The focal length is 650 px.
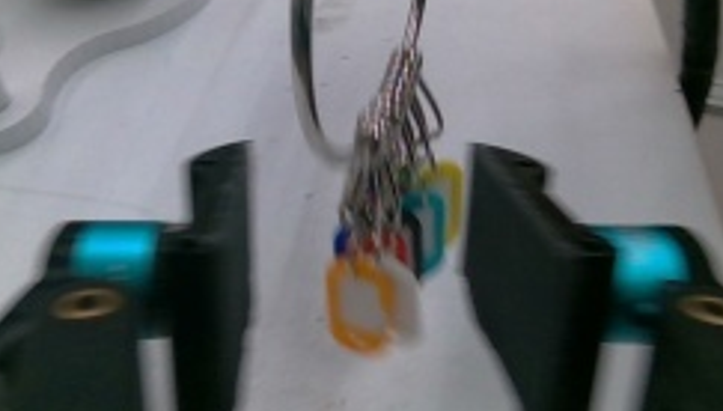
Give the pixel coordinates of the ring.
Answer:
(313, 4)

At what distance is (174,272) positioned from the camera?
0.260ft

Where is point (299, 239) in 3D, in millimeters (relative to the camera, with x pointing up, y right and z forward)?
(-16, -31, 314)

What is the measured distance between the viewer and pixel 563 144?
360 mm

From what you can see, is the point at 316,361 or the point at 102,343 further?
the point at 316,361

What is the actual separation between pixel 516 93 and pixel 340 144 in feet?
0.362

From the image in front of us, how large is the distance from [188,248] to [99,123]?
0.311 m

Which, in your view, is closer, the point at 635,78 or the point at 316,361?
the point at 316,361

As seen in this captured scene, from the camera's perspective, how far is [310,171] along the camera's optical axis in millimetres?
341

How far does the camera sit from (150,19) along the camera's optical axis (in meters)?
0.397

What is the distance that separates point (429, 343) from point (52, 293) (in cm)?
22.9

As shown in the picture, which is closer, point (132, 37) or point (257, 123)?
point (257, 123)

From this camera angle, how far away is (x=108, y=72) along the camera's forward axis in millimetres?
384

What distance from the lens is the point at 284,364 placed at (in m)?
0.274

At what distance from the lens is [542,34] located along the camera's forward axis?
419 millimetres

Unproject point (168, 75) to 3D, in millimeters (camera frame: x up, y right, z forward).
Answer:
(80, -119, 385)

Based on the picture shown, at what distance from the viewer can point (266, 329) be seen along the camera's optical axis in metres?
0.284

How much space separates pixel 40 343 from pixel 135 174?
0.291 metres

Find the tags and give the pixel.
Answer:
(388, 269)
